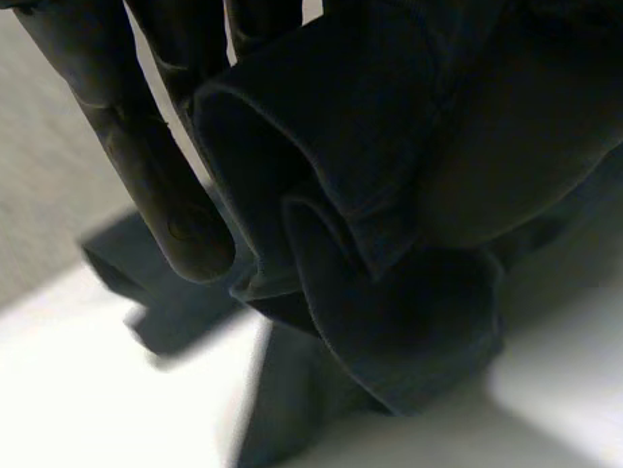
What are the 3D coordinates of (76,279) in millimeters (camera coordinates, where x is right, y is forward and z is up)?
(-267, 613, -53)

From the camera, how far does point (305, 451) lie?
28.8cm

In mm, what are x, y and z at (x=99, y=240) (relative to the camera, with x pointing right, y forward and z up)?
(-168, 430, -6)

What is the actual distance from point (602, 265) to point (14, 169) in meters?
0.60

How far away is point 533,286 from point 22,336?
1.610ft

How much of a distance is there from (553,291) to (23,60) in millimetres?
590

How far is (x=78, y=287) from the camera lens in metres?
0.59

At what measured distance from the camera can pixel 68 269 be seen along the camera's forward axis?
0.65 meters

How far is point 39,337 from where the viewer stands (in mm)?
523

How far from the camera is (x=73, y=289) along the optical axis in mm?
592

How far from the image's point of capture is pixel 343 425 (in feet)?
0.97

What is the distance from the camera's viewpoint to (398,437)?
27.9 centimetres

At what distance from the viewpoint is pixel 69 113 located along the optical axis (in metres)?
0.63

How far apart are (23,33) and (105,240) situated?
320 mm

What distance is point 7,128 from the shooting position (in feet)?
2.00

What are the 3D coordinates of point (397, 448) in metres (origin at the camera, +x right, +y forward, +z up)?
(0.046, 0.273, -0.115)

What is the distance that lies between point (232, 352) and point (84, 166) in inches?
14.79

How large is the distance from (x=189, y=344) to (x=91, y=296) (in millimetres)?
199
